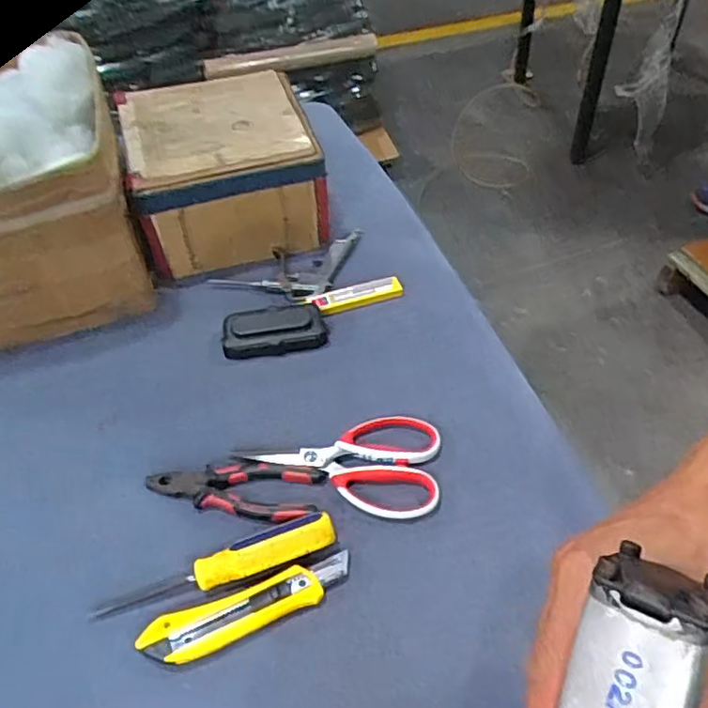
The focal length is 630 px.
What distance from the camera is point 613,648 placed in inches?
8.71

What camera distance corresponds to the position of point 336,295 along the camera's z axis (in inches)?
27.92

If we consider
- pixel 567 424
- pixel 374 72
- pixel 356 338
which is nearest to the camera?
pixel 356 338

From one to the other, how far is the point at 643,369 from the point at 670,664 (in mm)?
1531

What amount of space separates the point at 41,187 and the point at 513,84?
2.07 metres

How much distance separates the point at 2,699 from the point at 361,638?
26.4 centimetres

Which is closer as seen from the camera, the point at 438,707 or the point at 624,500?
the point at 438,707

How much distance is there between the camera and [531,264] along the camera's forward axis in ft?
6.12

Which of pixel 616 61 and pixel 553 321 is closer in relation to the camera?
pixel 553 321

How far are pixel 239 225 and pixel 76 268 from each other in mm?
183

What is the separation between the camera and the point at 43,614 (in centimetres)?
49.6

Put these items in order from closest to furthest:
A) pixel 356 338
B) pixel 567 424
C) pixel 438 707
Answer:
pixel 438 707
pixel 356 338
pixel 567 424

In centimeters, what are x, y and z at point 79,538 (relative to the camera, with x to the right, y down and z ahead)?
(-23.6, 15.9, 54.4)

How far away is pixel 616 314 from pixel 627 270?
173mm

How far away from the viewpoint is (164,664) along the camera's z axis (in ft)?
1.52

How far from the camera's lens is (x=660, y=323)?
1.69m

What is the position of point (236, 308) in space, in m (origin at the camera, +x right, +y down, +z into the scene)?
(-0.130, -0.050, 0.700)

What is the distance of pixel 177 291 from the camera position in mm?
711

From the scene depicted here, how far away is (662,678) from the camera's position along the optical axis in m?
0.21

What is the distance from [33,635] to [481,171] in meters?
2.38

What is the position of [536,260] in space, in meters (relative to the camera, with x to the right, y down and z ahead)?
(0.542, -0.278, 1.882)

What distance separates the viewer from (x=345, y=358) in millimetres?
651

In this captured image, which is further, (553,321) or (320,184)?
(553,321)
